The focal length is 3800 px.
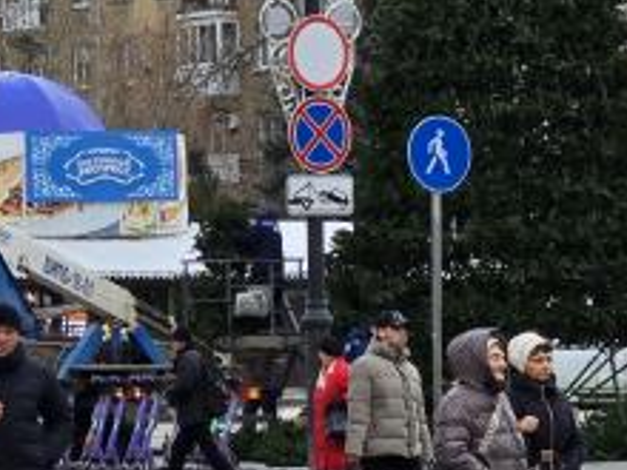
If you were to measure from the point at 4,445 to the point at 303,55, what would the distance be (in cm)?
1096

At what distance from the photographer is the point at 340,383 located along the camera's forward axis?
86.9 ft

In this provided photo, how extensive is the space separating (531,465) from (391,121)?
20629 millimetres

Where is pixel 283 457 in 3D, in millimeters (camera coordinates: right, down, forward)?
(-282, 2120, 36417)

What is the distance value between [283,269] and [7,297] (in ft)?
29.3

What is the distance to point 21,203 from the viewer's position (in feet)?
178

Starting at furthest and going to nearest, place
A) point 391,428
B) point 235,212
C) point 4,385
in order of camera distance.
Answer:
point 235,212
point 391,428
point 4,385

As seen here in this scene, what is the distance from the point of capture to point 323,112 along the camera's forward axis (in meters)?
27.4

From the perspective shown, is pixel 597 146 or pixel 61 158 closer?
pixel 597 146

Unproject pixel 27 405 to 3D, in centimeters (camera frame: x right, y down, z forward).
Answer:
(-124, 74, 1658)

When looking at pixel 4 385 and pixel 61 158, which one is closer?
pixel 4 385

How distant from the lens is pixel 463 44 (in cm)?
3817

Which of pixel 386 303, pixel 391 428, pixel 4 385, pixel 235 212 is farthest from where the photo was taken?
pixel 235 212

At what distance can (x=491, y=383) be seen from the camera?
55.8 ft

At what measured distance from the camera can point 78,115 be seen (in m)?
61.1

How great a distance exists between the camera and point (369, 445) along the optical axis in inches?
921

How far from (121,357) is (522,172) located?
4.62 m

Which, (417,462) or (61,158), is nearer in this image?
(417,462)

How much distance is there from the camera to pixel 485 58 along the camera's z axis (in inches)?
1492

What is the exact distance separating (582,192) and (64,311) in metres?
7.21

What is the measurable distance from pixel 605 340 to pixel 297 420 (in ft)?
10.8

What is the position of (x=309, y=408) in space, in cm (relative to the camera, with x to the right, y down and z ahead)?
(-3, 138, 3036)

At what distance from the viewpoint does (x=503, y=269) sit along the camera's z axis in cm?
3777
